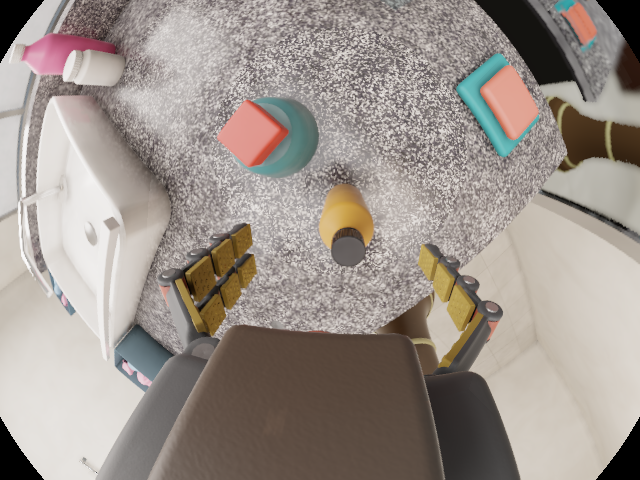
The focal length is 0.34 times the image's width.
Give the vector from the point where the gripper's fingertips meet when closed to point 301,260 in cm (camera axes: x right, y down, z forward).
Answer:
(-4.2, 2.4, 18.0)

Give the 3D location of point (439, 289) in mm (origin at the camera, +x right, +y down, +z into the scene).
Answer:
(75, 31, 122)

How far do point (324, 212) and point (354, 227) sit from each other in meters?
0.035

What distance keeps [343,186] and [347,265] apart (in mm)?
137

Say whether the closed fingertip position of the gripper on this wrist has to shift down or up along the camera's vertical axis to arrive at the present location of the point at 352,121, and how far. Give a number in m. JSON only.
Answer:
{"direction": "up", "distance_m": 0.165}

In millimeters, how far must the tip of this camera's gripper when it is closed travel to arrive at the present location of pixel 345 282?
201

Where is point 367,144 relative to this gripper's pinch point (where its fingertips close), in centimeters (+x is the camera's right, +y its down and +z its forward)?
(5.1, -13.6, 10.2)

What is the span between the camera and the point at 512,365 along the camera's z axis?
5.381ft

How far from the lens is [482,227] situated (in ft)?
0.973

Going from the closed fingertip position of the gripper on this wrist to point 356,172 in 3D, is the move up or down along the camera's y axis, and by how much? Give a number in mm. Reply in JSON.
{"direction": "up", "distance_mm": 101}

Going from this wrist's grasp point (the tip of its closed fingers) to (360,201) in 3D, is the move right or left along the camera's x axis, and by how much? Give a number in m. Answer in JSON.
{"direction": "right", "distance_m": 0.027}

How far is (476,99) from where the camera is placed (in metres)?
0.204

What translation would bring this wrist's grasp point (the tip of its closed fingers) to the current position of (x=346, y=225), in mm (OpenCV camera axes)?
(9, -21, 11)

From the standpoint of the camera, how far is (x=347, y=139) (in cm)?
27.0

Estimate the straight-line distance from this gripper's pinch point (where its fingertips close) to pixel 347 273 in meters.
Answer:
0.190

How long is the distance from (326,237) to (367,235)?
3.7 cm

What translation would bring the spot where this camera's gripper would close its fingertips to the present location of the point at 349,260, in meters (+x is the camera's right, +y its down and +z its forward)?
(0.009, 0.006, -0.007)

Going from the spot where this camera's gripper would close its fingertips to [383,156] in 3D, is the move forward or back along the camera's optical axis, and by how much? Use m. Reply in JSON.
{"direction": "forward", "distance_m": 0.106}

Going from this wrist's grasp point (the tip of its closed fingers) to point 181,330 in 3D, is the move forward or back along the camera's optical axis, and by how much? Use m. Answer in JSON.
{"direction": "back", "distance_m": 0.103}

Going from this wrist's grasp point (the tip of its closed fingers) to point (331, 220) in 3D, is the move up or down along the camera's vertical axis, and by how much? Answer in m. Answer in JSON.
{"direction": "up", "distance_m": 0.026}
